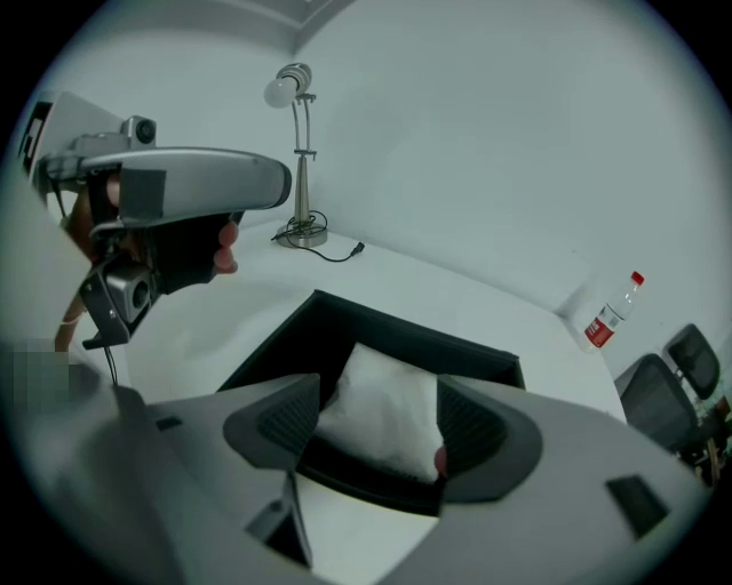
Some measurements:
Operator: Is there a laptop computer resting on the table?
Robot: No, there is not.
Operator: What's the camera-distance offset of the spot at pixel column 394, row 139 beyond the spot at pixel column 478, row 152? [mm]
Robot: 73 mm
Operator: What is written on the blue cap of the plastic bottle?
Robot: The bottle's cap is red, not blue.
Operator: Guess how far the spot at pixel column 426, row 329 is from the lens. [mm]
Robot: 138 mm
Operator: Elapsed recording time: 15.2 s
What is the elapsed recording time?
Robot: 15.2 s
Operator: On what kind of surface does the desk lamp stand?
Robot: The lamp stands on a plain white tabletop.
